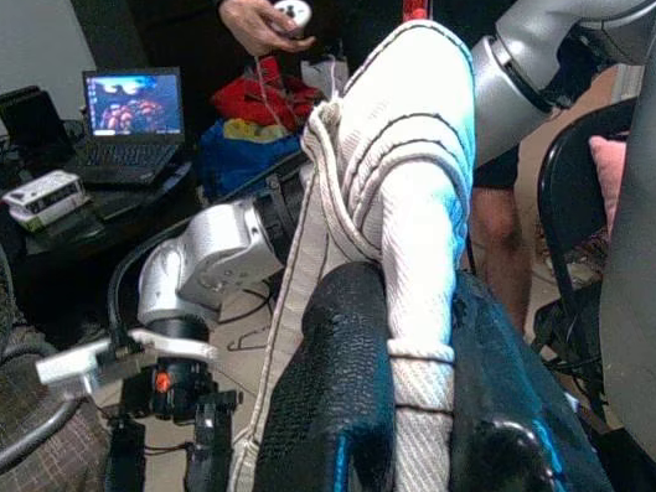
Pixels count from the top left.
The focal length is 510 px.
Camera-to-laptop at <130, 119> range? Measure in inches.
56.1 inches.
How far off is point <1, 440> from whoever took this picture? Measure in inches.
30.2 inches.
What distance separates point <355, 361> from the camera? Measure in inches.
2.4 inches.
Find the depth of point <56, 460>. Measure in inches.
29.1 inches.
Find the depth of point <96, 465>. Measure in inches.
29.8 inches.
